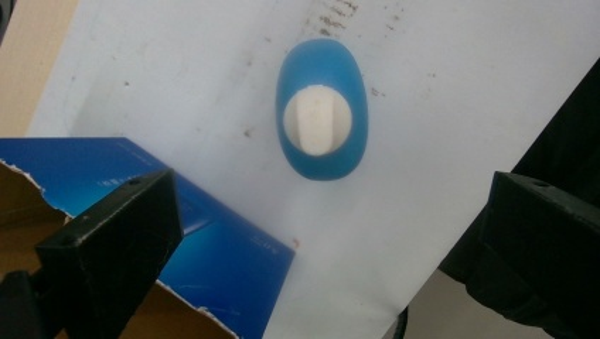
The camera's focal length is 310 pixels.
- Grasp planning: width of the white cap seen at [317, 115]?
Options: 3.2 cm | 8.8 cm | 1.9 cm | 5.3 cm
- 3.2 cm
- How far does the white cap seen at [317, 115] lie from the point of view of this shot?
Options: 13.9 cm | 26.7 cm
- 13.9 cm
